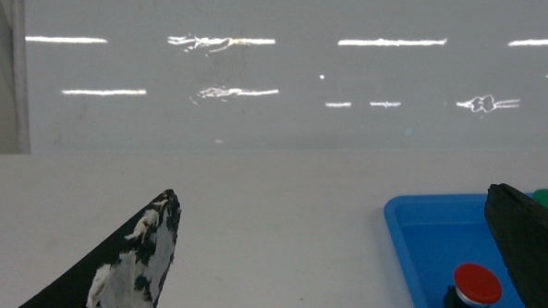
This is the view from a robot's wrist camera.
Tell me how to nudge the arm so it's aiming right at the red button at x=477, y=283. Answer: 0.138 m to the right; 0.212 m down
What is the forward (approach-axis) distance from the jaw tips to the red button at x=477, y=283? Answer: 0.123 m
